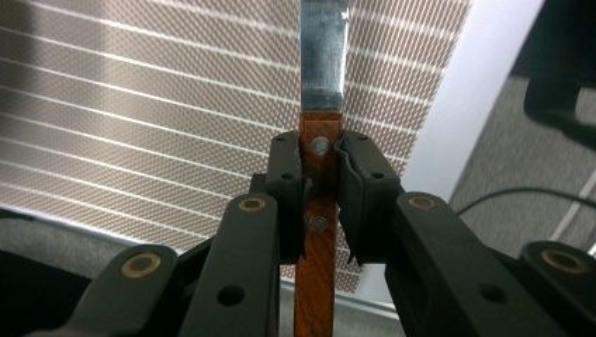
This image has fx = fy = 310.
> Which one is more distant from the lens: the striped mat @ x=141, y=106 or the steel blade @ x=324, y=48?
The striped mat is the more distant one.
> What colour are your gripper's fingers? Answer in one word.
Black
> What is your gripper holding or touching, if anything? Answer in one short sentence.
It is gripping the brown riveted handle of a metal-bladed utensil.
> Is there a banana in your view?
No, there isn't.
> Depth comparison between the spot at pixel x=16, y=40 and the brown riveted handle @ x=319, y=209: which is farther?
The spot at pixel x=16, y=40 is more distant.
